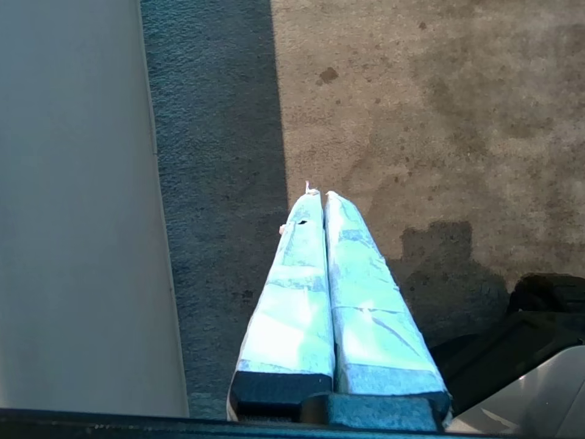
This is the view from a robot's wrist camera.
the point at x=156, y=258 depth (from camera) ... 15 in.
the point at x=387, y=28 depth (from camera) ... 21 in.
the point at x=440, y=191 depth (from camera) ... 23 in.
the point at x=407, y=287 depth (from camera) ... 23 in.
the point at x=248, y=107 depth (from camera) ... 22 in.
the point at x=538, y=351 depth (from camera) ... 16 in.
